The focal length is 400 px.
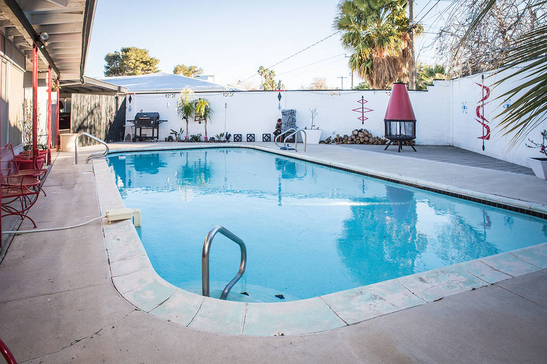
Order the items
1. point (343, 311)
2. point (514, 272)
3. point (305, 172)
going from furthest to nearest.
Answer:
point (305, 172) > point (514, 272) > point (343, 311)

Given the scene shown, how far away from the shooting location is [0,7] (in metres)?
4.19

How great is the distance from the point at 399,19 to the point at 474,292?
13565 millimetres

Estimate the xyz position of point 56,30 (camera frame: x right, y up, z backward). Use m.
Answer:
(-3.15, 2.20, -5.75)

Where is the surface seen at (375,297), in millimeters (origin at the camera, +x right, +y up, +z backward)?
(570, -644, -2207)

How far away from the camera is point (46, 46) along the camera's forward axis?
6.55m

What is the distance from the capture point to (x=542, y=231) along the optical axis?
13.2 feet

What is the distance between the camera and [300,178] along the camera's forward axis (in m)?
7.73

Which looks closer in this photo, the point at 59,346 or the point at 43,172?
the point at 59,346

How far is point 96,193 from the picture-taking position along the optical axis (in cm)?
505

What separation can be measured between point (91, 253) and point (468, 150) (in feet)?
35.5

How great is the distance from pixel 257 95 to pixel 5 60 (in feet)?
29.4

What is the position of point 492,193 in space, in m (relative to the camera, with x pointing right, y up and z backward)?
(2.77, -0.15, -5.02)

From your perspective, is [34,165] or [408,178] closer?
[34,165]

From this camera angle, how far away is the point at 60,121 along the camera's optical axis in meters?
13.6

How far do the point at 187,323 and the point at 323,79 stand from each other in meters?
43.6

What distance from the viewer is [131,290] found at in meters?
2.23

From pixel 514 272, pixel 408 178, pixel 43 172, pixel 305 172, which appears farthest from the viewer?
pixel 305 172

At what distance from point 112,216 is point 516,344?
320 centimetres

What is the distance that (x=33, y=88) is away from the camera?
245 inches

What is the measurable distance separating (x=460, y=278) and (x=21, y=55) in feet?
29.6

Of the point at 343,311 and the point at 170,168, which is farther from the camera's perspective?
the point at 170,168

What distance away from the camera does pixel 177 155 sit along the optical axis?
11484mm
